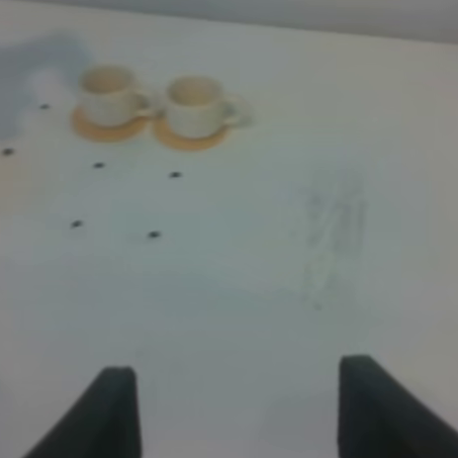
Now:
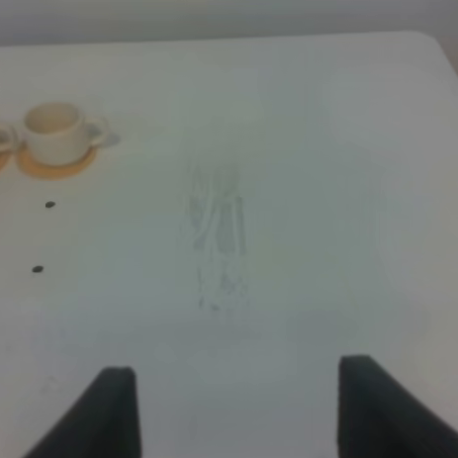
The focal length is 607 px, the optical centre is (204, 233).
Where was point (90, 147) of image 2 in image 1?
[223, 125]
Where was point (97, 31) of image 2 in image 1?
[250, 12]
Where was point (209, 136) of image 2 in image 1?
[344, 134]
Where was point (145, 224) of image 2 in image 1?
[263, 211]
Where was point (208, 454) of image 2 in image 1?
[287, 449]
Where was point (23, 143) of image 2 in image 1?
[162, 111]
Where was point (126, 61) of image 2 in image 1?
[274, 45]
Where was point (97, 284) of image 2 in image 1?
[207, 260]
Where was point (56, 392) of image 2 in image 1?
[152, 354]
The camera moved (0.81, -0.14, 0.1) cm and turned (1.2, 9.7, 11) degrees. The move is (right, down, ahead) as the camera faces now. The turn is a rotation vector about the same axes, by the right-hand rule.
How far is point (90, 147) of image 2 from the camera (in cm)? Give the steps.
Match in image 1: (223, 125)
Lens distortion: small
Corrected for the turn = (223, 125) rotated by (-1.2, -9.7, -11) degrees = (100, 145)
Disparity in x = 100 − 90 = 10 px
Pixels from centre = 100 − 204 = -104 px
Depth = (focal length × move right − pixels from centre × move ahead) ÷ disparity = (607 × 0.81 − (-104) × 0.1) ÷ 10 = (491.67 − (-10.4)) ÷ 10 = 502.07 ÷ 10 = 50.2 cm
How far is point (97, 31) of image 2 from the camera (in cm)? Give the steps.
Match in image 1: (250, 12)
Lens distortion: small
Corrected for the turn = (250, 12) rotated by (-1.2, -9.7, -11) degrees = (106, 30)
Disparity in x = 106 − 97 = 9 px, too small to triangulate
Depth ≈ 66.1 cm
